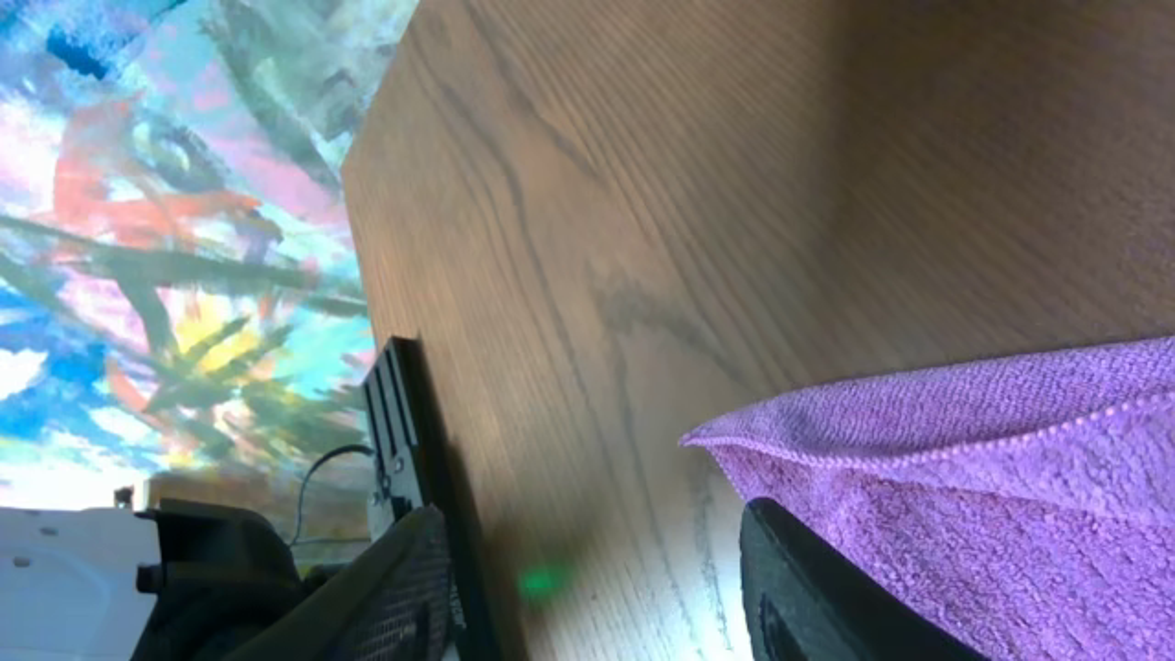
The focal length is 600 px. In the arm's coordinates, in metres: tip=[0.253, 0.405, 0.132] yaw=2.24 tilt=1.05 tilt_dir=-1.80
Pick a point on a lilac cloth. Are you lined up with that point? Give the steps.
Lilac cloth: pixel (977, 474)
Spot straight below the gripper: (907, 537)
Gap right in the picture ≈ 0.023 m
Gap up in the picture ≈ 0.018 m
Picture right, in the arm's axes = (cos(yaw), sin(yaw)) = (cos(2.24), sin(2.24)) = (-0.620, 0.784)
Picture up, in the arm's axes = (-sin(yaw), cos(yaw)) = (-0.784, -0.620)
Move = gap right × picture right + gap up × picture up = 0.023 × (-0.620, 0.784) + 0.018 × (-0.784, -0.620) = (-0.028, 0.007) m
Goal = tip + move = (0.253, 0.405) + (-0.028, 0.007) = (0.225, 0.412) m
Distance to move = √((-0.028)² + 0.007²) = 0.029 m
Lined up (within 0.02 m)? 0.029 ≥ 0.02, so no
